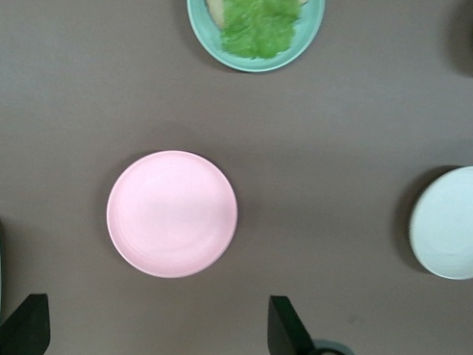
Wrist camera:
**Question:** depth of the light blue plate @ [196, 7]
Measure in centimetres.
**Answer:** roughly 53.0 centimetres

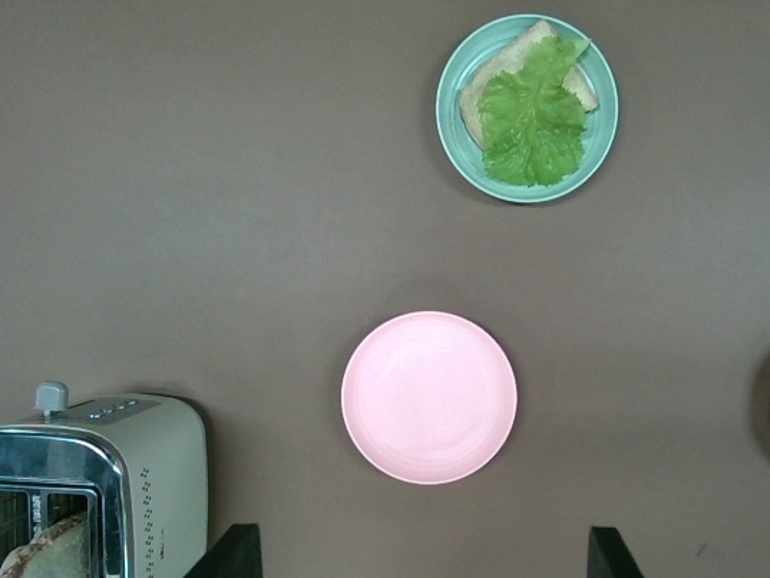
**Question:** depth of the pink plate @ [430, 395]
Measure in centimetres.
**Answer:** roughly 65.2 centimetres

